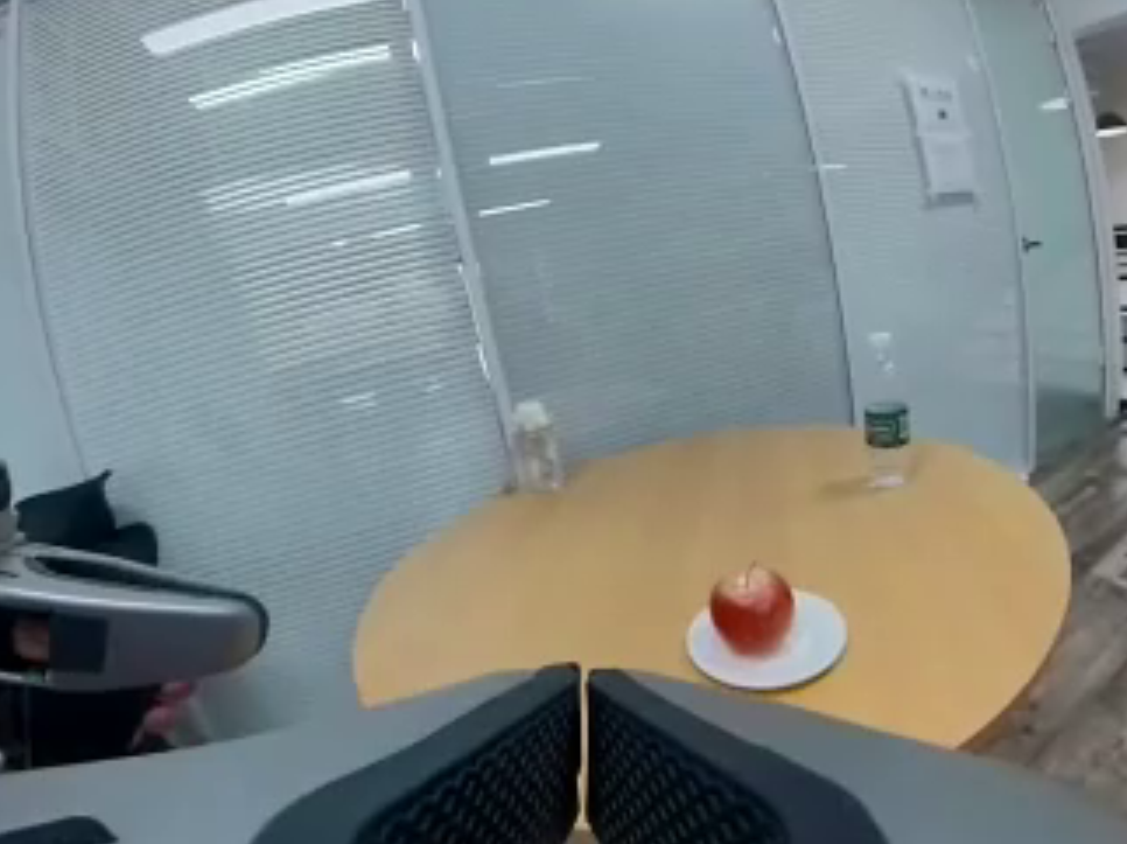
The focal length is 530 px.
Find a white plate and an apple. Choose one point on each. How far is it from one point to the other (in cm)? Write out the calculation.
White plate: at (810, 649), depth ≈ 42.9 cm
Apple: at (757, 600), depth ≈ 43.3 cm
Difference in the image plane ≈ 7.1 cm
Depth difference = 43.3 − 42.9 = 0.4 cm
Distance = √(difference in the image plane² + depth difference²) = √(7.1² + 0.4²) = 7.1 cm
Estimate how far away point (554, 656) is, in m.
0.528
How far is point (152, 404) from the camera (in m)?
1.018
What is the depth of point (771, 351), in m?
1.477
